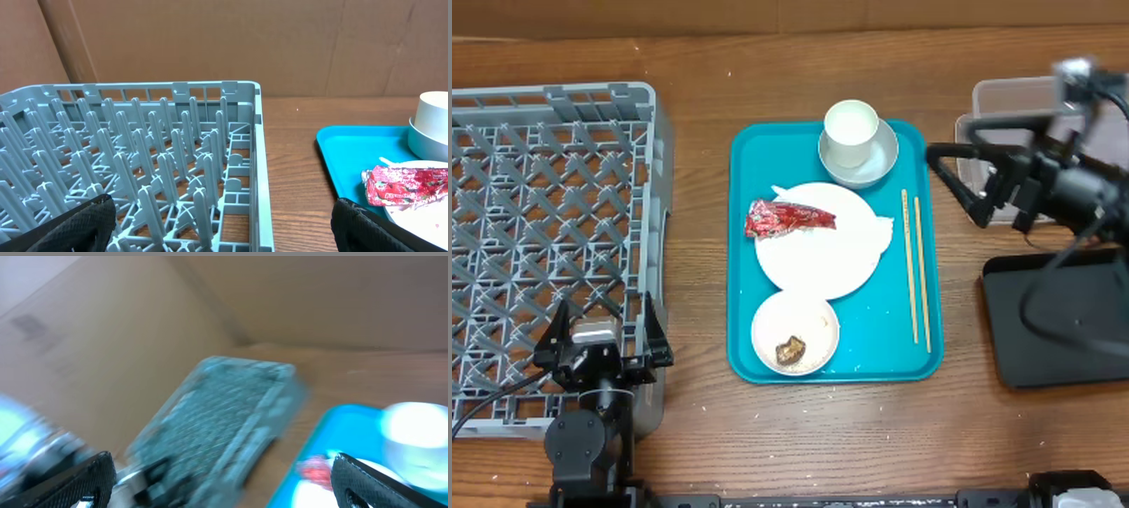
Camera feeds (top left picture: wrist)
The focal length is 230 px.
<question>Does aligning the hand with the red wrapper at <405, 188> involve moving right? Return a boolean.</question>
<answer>true</answer>
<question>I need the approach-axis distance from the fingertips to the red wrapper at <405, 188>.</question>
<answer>0.135 metres</answer>
